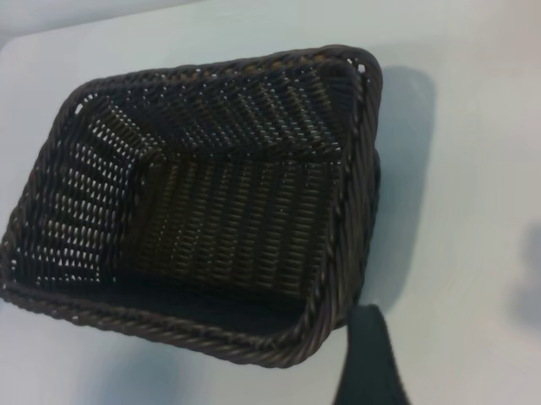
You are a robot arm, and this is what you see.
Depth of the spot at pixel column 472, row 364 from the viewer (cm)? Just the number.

25.9

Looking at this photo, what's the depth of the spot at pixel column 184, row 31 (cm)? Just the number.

48.4

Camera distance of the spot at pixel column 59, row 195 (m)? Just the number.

0.355

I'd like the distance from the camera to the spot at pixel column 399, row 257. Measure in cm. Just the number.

31.0

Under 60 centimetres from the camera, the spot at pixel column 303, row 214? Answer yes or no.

yes

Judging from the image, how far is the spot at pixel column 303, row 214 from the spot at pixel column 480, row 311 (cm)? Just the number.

13.8

